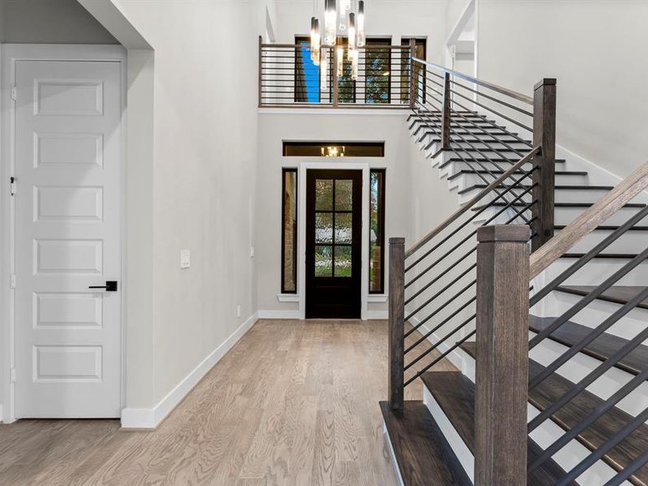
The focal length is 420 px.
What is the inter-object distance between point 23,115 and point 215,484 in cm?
240

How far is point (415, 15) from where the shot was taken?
746cm

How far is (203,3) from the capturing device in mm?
3492

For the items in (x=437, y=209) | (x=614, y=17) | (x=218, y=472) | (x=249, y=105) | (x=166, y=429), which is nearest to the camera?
(x=218, y=472)

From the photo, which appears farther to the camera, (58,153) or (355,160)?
(355,160)

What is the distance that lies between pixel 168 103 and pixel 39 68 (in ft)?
2.50

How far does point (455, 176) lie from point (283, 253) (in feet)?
10.5

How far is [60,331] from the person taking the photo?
2644mm

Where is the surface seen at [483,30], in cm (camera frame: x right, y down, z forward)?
(210, -280, 554)

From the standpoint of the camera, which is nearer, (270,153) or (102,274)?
(102,274)

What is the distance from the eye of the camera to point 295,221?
20.6ft

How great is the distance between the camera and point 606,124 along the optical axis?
3.54 m

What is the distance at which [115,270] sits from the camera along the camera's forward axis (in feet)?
8.67

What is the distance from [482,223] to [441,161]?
1.20m

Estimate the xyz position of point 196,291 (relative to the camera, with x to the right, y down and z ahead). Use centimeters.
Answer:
(-100, 38, 337)

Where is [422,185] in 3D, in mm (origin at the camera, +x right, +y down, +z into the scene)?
(1225, -719, 5249)

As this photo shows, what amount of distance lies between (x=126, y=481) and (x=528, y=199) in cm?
317

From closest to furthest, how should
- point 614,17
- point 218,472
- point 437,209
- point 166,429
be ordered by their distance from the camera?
point 218,472, point 166,429, point 614,17, point 437,209

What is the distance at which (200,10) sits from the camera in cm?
341

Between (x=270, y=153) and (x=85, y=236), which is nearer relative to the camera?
(x=85, y=236)

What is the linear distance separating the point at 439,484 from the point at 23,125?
2985 millimetres

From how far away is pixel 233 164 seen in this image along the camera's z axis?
180 inches

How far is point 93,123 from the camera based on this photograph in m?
2.65
